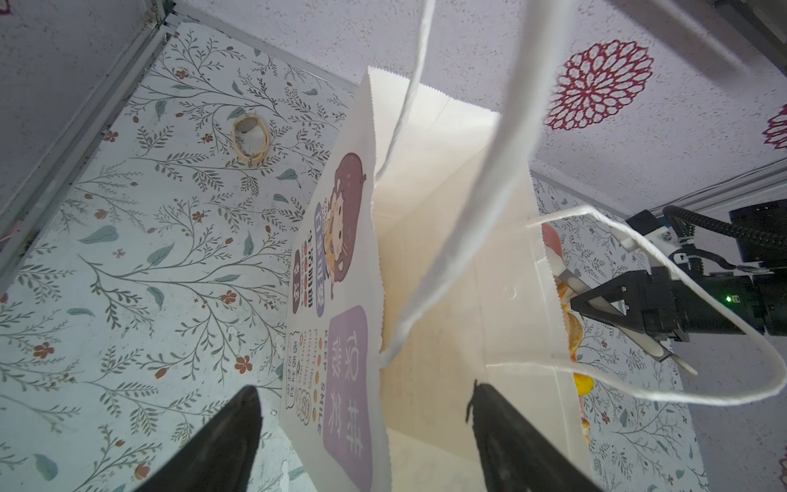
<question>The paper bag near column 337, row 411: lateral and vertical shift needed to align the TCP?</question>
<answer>1.5 centimeters to the left; 4.7 centimeters down</answer>
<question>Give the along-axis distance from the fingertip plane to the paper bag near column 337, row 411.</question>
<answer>2.9 centimeters</answer>
